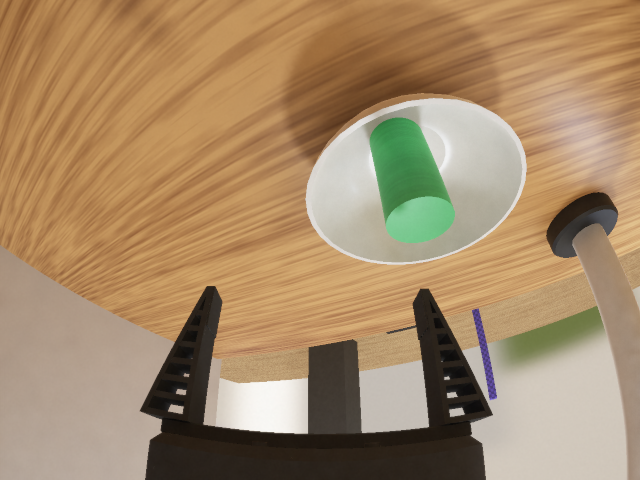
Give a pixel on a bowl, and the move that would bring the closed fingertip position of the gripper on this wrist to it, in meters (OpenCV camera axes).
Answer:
(461, 158), offset (0.098, -0.081, 0.058)

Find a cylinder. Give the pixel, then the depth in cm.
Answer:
(409, 182), 13.9 cm

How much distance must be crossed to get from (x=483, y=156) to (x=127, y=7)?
9.11 inches

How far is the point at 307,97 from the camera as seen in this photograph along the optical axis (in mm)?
167

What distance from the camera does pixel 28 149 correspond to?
172 mm

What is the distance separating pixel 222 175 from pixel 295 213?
6.7 centimetres

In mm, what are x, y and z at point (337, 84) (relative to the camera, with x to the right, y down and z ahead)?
(10, -88, 160)

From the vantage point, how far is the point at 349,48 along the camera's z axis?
0.14 meters

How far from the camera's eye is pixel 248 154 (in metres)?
0.20

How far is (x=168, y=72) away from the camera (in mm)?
147

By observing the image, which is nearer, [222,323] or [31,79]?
[31,79]

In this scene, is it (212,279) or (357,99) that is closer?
(357,99)

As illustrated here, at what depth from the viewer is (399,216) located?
0.467ft

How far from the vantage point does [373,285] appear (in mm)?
348

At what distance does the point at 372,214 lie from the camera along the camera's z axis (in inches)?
8.92

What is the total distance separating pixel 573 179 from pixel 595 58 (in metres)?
0.12

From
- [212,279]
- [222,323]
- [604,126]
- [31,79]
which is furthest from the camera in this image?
[222,323]

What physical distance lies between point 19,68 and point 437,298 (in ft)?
1.60

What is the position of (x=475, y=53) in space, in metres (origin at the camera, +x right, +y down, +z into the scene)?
(0.088, -0.105, 0.138)
